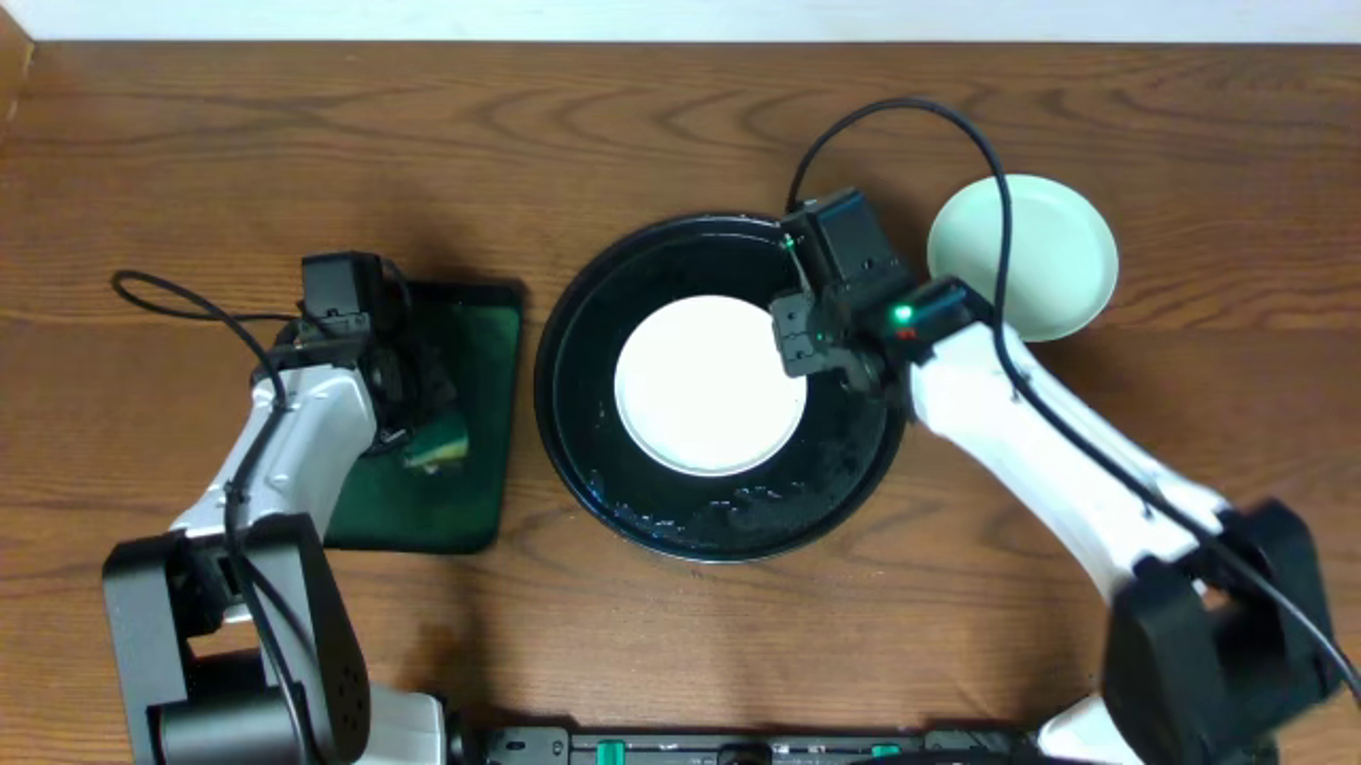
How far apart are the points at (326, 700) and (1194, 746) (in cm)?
39.6
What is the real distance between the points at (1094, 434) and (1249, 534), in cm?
8.6
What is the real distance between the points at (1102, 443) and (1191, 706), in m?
0.129
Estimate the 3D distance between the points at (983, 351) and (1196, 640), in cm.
19.1
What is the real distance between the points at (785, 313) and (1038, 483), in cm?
29.6
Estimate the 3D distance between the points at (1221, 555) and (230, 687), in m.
0.474
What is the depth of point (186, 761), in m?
0.440
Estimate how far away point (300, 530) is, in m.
0.446
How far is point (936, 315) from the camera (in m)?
0.586
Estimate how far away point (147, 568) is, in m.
0.439
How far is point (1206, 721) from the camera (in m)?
0.446
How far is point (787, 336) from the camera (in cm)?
76.5
